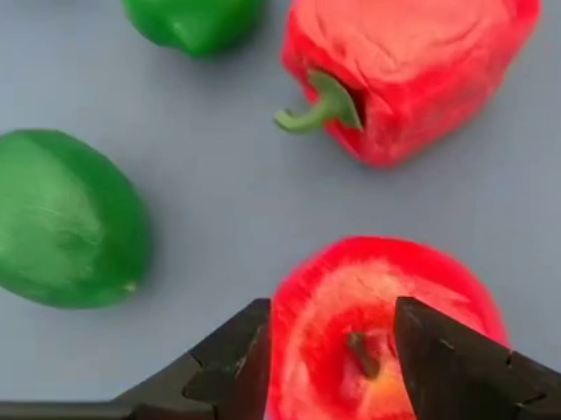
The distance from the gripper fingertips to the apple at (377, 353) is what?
approx 22mm
